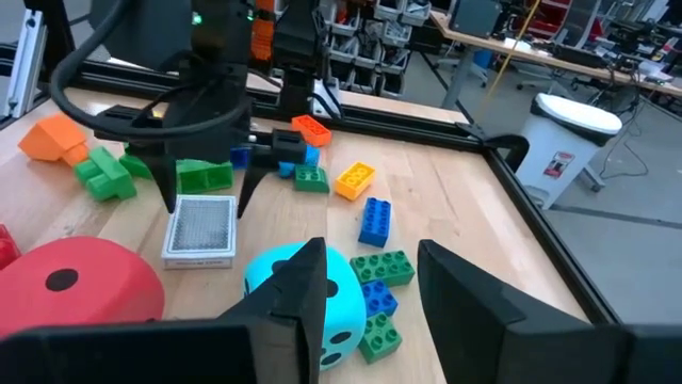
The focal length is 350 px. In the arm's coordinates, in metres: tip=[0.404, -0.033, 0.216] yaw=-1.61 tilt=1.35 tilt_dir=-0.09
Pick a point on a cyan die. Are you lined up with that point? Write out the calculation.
Cyan die: pixel (344, 315)
Spot straight below the gripper: below the image
Gap right in the image ≈ 0.017 m
Gap up in the image ≈ 0.073 m
Image right, in the arm's axes = (cos(yaw), sin(yaw)) = (cos(-1.61), sin(-1.61)) = (-0.039, -0.999)
Image up, in the arm's axes = (-sin(yaw), cos(yaw)) = (0.999, -0.039)
Move = gap right * image right + gap up * image up = 0.017 * (-0.039, -0.999) + 0.073 * (0.999, -0.039) = (0.072, -0.020) m
Goal = tip + move = (0.404, -0.033) + (0.072, -0.020) = (0.476, -0.053) m
Length of the move = sqrt(0.072^2 + (-0.020)^2) = 0.075 m
Lined up (within 0.02 m)? 0.075 >= 0.02, so no
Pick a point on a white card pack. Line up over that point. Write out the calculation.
White card pack: pixel (199, 243)
Spot straight below the gripper: below the image
Gap right in the image ≈ -0.118 m
Gap up in the image ≈ 0.175 m
Image right, in the arm's axes = (cos(yaw), sin(yaw)) = (cos(-1.61), sin(-1.61)) = (-0.039, -0.999)
Image up, in the arm's axes = (-sin(yaw), cos(yaw)) = (0.999, -0.039)
Move = gap right * image right + gap up * image up = -0.118 * (-0.039, -0.999) + 0.175 * (0.999, -0.039) = (0.179, 0.111) m
Goal = tip + move = (0.404, -0.033) + (0.179, 0.111) = (0.583, 0.078) m
Length of the move = sqrt(0.179^2 + 0.111^2) = 0.211 m
Lined up already (within 0.02 m)? 0.211 >= 0.02, so no
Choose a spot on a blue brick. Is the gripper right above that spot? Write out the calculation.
Blue brick: pixel (377, 207)
Spot straight below the gripper: below the image
Gap right in the image ≈ 0.068 m
Gap up in the image ≈ 0.271 m
Image right, in the arm's axes = (cos(yaw), sin(yaw)) = (cos(-1.61), sin(-1.61)) = (-0.039, -0.999)
Image up, in the arm's axes = (-sin(yaw), cos(yaw)) = (0.999, -0.039)
Move = gap right * image right + gap up * image up = 0.068 * (-0.039, -0.999) + 0.271 * (0.999, -0.039) = (0.268, -0.079) m
Goal = tip + move = (0.404, -0.033) + (0.268, -0.079) = (0.672, -0.112) m
Length of the move = sqrt(0.268^2 + (-0.079)^2) = 0.279 m
Lined up (within 0.02 m)? 0.279 >= 0.02, so no
